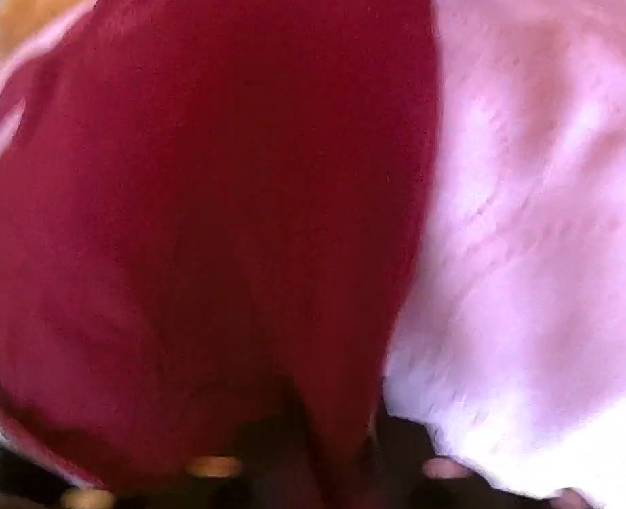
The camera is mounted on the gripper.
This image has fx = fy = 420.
### Give the 3D distance separating the spot at pixel (x=243, y=132) and the point at (x=205, y=186). Give it in mm. Roughly is fine. Return JSON.
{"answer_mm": 32}

### Is the spot at pixel (x=559, y=269) less than 60 mm out from the lens? Return JSON.
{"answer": false}

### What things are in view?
Dark red cloth, pale pink fabric, dark gripper parts

### Please tell me the depth of the point at (x=205, y=186) as seen from the camera. Give it in mm. Roughly is fine. Return JSON.
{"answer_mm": 190}

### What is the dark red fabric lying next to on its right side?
It is next to a pale pink fabric with a faint textured pattern.

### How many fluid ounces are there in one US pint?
16 fluid ounces

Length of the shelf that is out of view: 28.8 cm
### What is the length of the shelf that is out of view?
28.8 cm

### What distance is there between the spot at pixel (x=372, y=65) and the spot at pixel (x=622, y=85), in mm? Roughly is fine. Return JSON.
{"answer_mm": 119}

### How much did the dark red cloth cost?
The photo can't show what the dark red cloth cost, so I can't tell.

